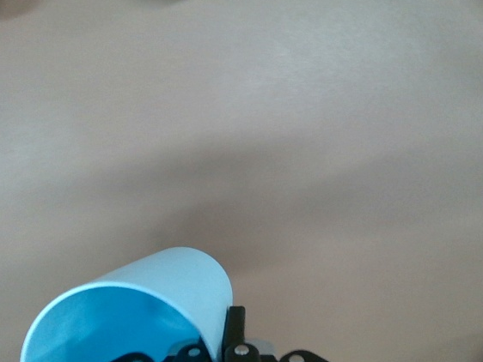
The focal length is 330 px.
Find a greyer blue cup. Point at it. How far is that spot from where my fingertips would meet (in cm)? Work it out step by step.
Where the fingertips would meet: pixel (226, 322), depth ≈ 16.4 cm
Greyer blue cup: pixel (167, 298), depth ≈ 11.8 cm
Ahead = object depth - fingertip depth = 11.8 - 16.4 = -4.6 cm
Right of the fingertips ≈ -1.8 cm
Down from the fingertips ≈ -2.5 cm
Total distance = √(ahead² + right² + down²) = √((-4.6)² + (-1.8)² + (-2.5)²) = 5.5 cm
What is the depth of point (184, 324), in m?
0.20
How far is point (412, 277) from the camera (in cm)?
33.8
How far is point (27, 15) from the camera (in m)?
0.28
